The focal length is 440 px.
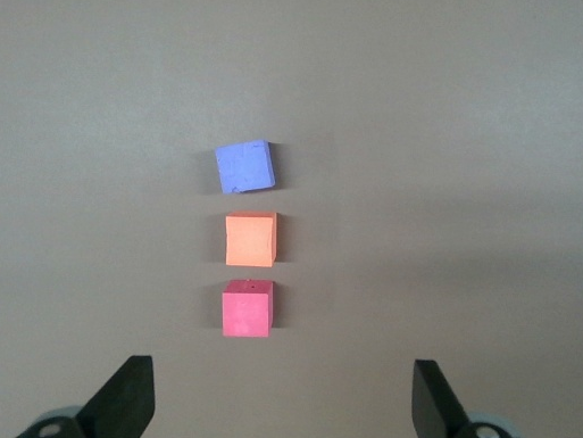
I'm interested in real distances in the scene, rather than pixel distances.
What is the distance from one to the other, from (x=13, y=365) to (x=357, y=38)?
67.9cm

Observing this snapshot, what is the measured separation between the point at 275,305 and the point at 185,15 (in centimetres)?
41.1

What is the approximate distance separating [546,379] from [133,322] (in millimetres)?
607

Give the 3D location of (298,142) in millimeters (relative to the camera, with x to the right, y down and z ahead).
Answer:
(10, -103, 598)

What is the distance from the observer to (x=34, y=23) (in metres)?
0.594

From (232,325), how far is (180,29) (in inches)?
15.61

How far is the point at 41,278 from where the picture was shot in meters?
0.643

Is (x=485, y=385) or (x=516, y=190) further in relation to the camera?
(x=485, y=385)

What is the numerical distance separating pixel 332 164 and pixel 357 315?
21.8 cm

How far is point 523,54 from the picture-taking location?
0.566 metres

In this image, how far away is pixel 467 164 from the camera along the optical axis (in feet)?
1.935

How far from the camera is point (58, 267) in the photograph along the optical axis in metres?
0.640

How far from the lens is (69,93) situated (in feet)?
1.984

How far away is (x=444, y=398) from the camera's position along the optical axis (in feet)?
0.397

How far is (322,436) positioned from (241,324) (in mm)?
231

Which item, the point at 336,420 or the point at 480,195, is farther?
the point at 336,420

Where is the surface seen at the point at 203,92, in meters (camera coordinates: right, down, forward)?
(-0.117, -0.169, 0.596)

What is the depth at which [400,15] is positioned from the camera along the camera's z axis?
56.8cm

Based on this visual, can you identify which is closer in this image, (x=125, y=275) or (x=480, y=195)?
(x=480, y=195)

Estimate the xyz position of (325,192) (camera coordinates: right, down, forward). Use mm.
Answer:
(47, -36, 606)

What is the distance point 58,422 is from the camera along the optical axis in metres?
0.113
